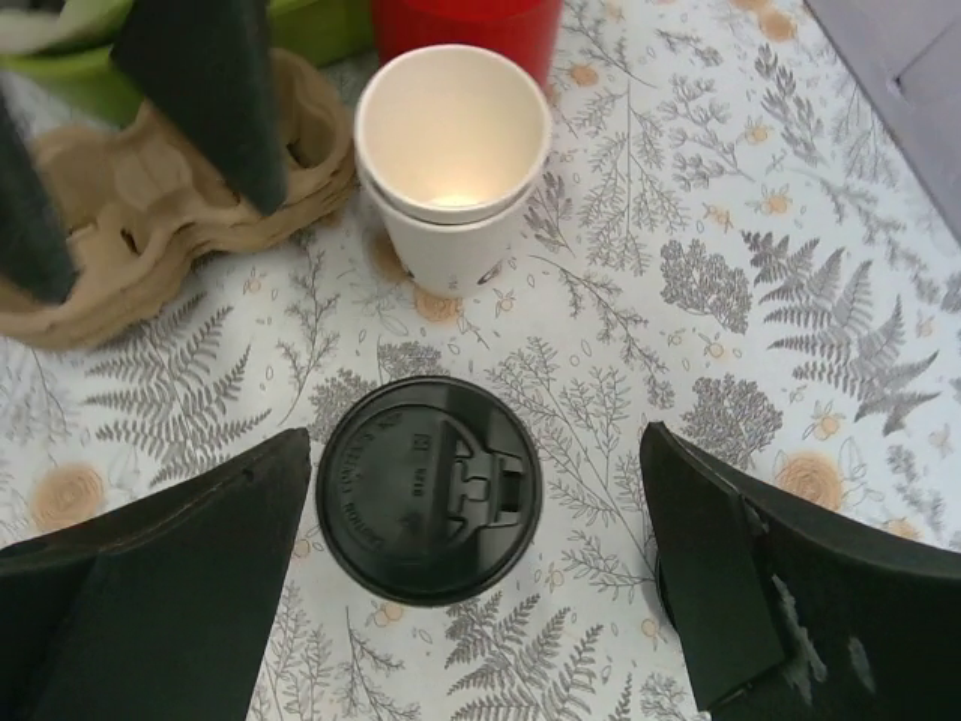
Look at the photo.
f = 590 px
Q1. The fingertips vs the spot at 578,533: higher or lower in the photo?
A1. higher

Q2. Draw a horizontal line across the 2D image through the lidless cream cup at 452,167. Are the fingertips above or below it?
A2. below

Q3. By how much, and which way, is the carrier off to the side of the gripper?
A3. left: 171 mm

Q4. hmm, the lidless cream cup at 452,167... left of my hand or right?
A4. left

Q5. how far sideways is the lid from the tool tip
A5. left: 18 mm

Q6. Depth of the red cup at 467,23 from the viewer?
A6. roughly 269 mm

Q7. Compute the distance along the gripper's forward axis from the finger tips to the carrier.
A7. roughly 176 mm

